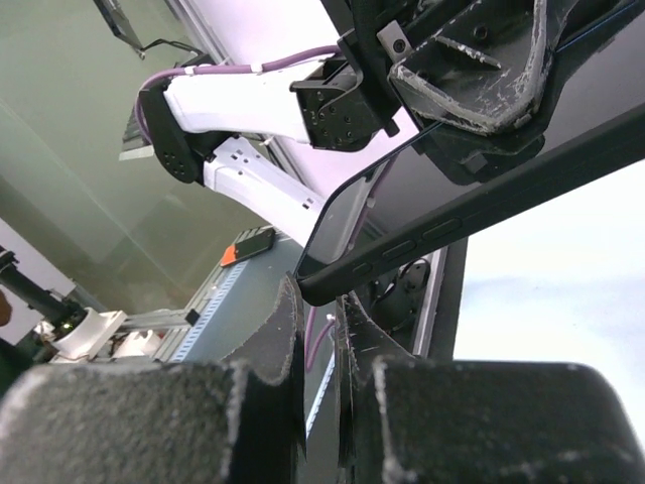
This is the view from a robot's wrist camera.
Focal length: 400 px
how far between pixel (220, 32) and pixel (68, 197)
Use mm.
1053mm
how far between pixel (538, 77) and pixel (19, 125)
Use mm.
1568mm
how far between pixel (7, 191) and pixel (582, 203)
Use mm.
1745mm
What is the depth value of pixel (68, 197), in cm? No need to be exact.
140cm
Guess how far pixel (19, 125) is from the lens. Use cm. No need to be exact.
124cm
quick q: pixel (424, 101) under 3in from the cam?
No
